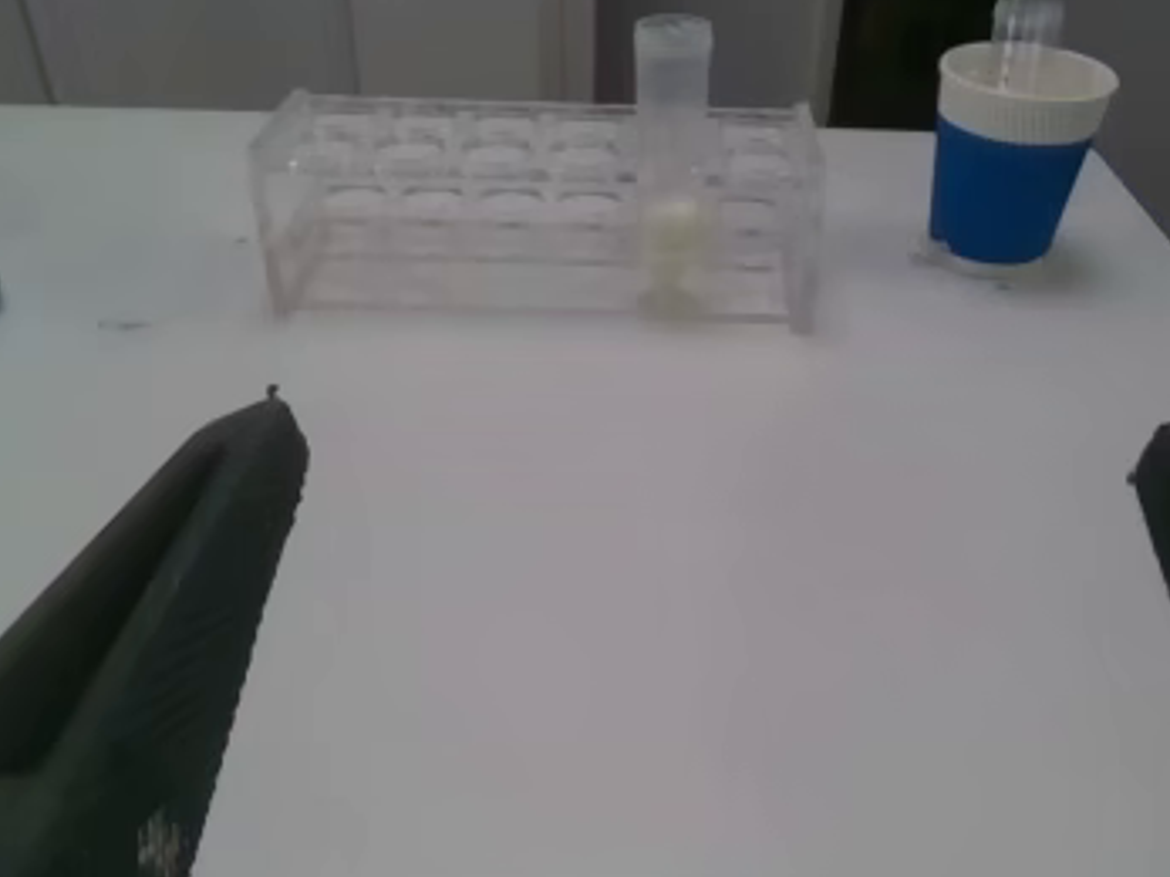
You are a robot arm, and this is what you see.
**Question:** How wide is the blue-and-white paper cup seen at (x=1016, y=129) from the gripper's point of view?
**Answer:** 6.2 cm

